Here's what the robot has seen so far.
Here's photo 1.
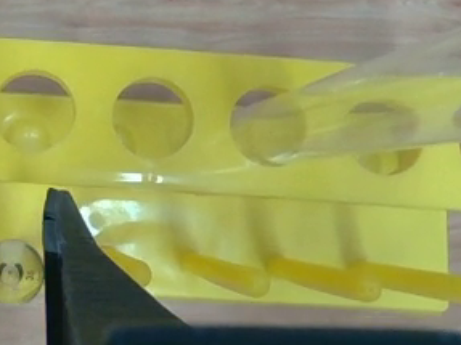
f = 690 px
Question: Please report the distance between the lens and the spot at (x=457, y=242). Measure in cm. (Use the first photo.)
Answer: 31.2 cm

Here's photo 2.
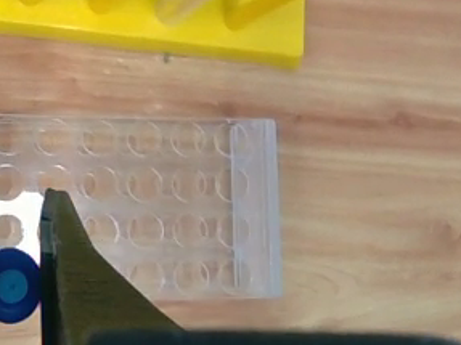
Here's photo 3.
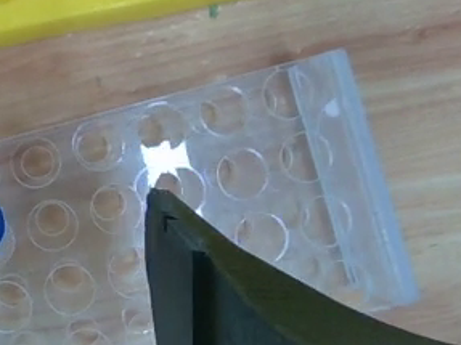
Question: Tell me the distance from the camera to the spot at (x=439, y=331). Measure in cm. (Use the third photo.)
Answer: 25.6 cm

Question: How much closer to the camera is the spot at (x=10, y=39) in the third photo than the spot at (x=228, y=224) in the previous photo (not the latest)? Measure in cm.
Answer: 11.5 cm

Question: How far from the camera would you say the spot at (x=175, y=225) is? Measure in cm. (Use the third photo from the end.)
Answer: 26.5 cm

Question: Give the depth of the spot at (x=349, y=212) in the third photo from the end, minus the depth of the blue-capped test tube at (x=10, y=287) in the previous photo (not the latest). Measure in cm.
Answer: 17.5 cm

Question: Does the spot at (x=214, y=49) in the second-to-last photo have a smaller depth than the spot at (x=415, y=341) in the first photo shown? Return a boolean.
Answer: false

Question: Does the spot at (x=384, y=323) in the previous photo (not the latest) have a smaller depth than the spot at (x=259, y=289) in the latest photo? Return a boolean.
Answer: false

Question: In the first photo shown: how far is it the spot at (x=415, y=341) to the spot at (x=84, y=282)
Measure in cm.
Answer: 6.1 cm

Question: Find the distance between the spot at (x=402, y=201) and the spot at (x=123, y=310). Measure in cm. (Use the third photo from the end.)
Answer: 13.4 cm

